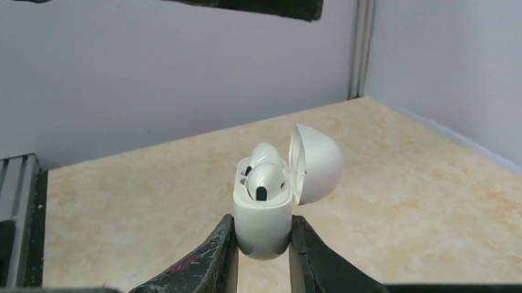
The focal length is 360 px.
### Measure the width of the white earbud @ (264, 180) from the image. Report lengths in meters. Just the number.
0.013

### What's the camera's distance to the white earbud @ (264, 180)? Report lengths in meters. Just the number.
0.116

